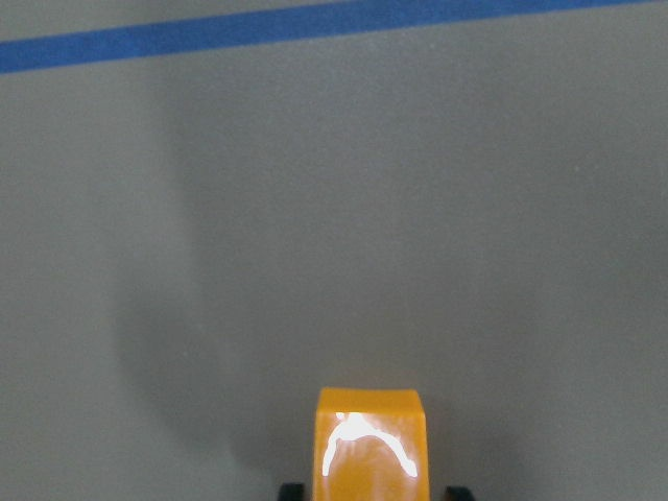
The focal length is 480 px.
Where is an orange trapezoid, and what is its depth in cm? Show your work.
Location: (371, 444)
Edge pixels: (313, 444), (427, 444)
Size in the image = 427 − 313 = 114 px
Actual size ≈ 3.2 cm
Distance from the camera = focal length × actual size ÷ size in the image = 480 × 3.2 ÷ 114 = 13.5 cm
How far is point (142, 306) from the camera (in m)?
0.157
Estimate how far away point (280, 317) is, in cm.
15.5
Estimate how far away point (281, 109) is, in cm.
15.1
